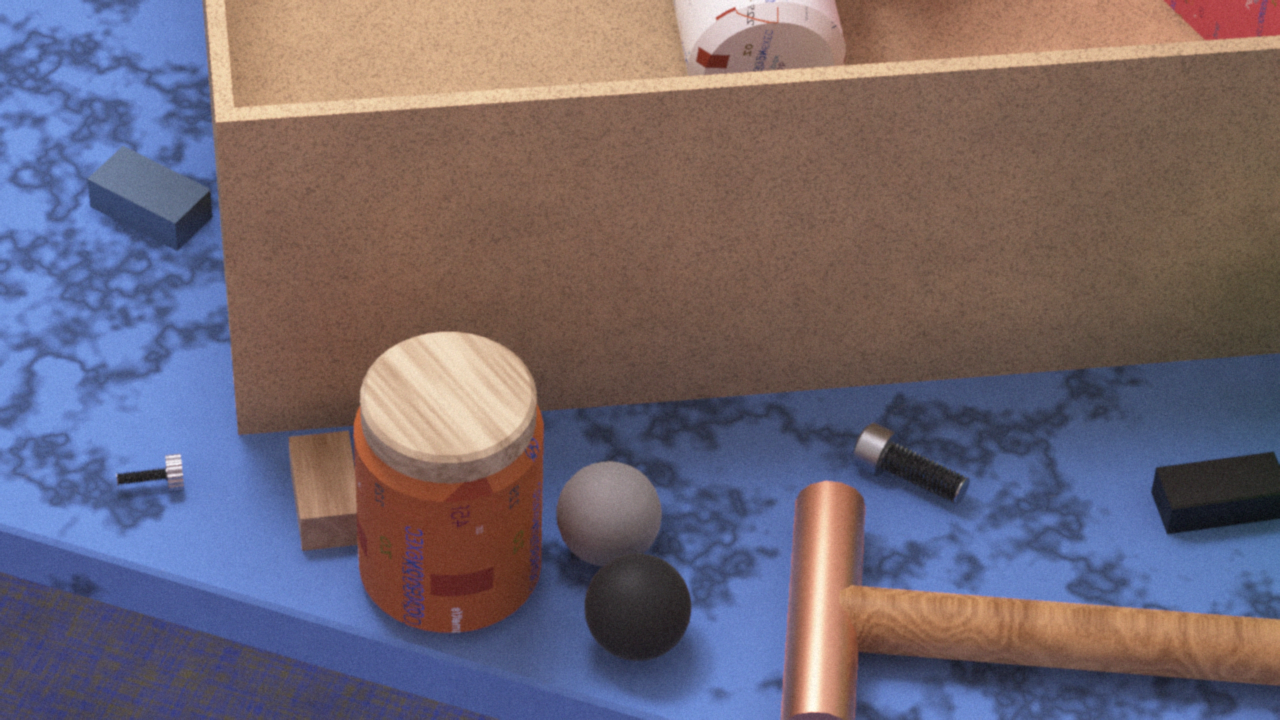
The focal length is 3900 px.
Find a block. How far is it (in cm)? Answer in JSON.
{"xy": [324, 489], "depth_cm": 148.2}
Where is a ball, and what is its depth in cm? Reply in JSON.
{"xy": [608, 512], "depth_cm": 145.7}
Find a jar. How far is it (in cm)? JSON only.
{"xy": [449, 482], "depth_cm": 139.4}
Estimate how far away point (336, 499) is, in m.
1.479
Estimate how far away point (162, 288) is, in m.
1.576
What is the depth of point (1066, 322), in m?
1.539
